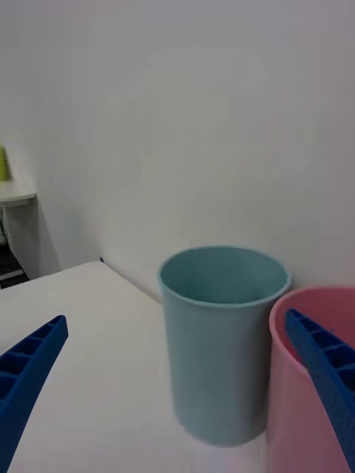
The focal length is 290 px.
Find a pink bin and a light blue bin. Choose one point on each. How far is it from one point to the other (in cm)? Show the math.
Pink bin: at (295, 413), depth ≈ 23.7 cm
Light blue bin: at (218, 355), depth ≈ 32.2 cm
Gap across the image ≈ 5.3 cm
Depth gap = 32.2 − 23.7 = 8.5 cm
Total distance = √(gap across the image² + depth gap²) = √(5.3² + 8.5²) = 10.0 cm
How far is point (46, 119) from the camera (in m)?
1.02
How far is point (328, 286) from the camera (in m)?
0.32
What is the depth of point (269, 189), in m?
0.39
